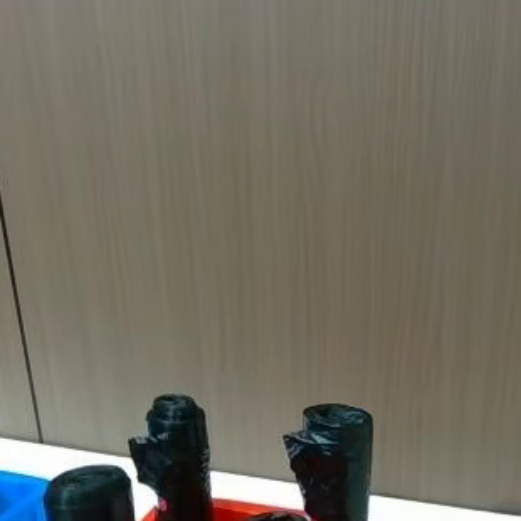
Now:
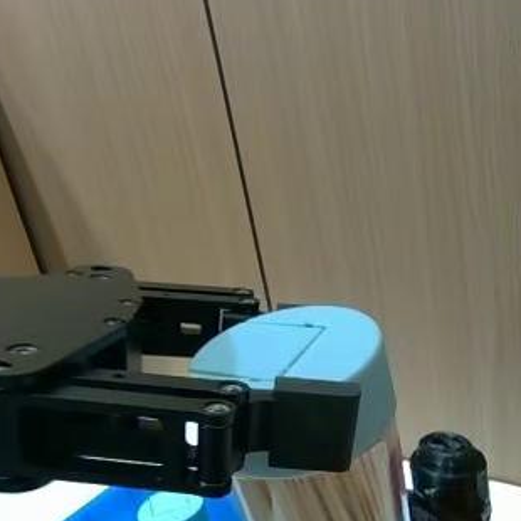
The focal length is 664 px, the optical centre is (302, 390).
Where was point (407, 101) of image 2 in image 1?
[151, 148]
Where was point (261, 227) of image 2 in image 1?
[15, 244]
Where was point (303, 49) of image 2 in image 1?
[63, 93]
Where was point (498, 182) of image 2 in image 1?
[222, 219]
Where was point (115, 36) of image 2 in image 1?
out of view
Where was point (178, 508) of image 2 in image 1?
out of view
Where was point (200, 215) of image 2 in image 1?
out of view
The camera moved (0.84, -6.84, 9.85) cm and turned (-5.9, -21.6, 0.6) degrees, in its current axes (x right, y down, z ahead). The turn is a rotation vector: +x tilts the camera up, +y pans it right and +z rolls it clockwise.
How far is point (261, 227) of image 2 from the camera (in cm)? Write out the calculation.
Same point in image 1: (15, 244)
Lens distortion: small
With the camera's turn undone = (15, 244) rotated by (5.9, 21.6, -0.6) degrees = (276, 187)
Parallax in y = 187 - 227 = -40 px
Pixels from centre = 187 - 390 = -203 px
Depth = (focal length * move down - pixels from centre * move ahead) / parallax = (664 * (-6.84) - (-203) * 9.85) / (-40) = (-4541.76 - (-1999.55)) / (-40) = -2542.21 / (-40) = 63.6 cm
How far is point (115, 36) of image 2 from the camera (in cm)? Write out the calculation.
Same point in image 1: out of view, so can't triangulate
Depth: about 63.0 cm
